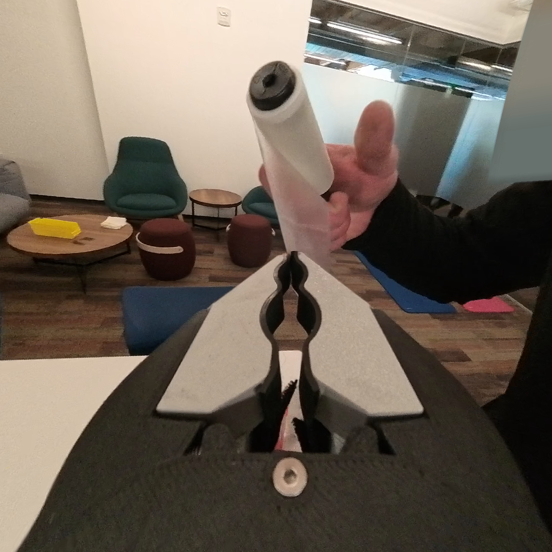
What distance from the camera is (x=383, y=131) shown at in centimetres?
18.7

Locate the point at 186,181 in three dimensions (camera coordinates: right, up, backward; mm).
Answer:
(-1078, 1157, -3525)

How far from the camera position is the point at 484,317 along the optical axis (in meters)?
2.56

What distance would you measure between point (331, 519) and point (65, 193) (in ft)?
15.37

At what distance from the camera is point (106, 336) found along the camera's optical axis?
1.87 meters

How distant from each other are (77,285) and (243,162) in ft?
7.32

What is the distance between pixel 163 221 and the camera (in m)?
2.45

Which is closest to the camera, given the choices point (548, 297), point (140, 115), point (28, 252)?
point (548, 297)

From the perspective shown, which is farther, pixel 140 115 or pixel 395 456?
pixel 140 115

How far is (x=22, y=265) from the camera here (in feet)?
8.05

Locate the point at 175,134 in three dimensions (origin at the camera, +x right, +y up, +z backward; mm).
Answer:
(-1125, 1593, -3284)

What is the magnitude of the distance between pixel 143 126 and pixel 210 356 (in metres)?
3.83

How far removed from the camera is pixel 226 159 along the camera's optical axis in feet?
11.35

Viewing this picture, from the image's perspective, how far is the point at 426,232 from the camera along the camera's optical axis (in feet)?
1.08

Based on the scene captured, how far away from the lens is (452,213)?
4.17m

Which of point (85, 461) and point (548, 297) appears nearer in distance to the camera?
point (85, 461)

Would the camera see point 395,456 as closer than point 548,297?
Yes

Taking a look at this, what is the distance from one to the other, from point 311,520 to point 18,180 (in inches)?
148.17

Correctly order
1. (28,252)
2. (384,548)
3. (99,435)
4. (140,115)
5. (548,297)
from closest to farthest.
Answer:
(384,548)
(99,435)
(548,297)
(28,252)
(140,115)

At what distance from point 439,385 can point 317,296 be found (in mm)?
47

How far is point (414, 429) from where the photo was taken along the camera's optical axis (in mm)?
58

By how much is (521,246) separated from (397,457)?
0.39 m

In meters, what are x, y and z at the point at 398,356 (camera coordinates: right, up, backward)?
(0.035, -0.023, -0.075)
